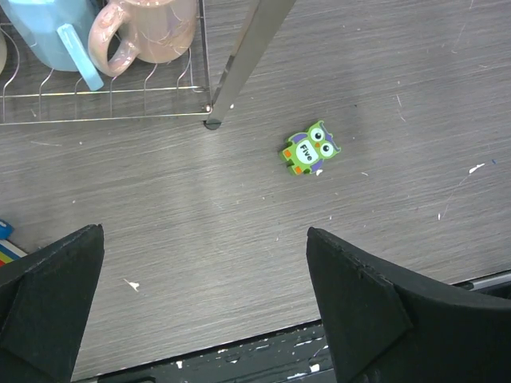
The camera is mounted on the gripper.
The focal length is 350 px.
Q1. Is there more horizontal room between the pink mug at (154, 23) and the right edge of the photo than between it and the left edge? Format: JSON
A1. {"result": "yes"}

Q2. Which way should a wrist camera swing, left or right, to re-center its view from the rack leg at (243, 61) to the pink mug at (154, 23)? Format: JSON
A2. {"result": "left"}

